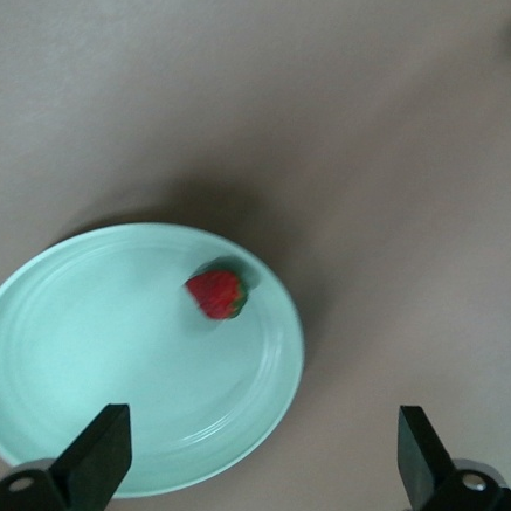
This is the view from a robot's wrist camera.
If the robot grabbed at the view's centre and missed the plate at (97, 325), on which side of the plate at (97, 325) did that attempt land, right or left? Right
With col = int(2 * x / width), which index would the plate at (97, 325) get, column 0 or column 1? Column 0
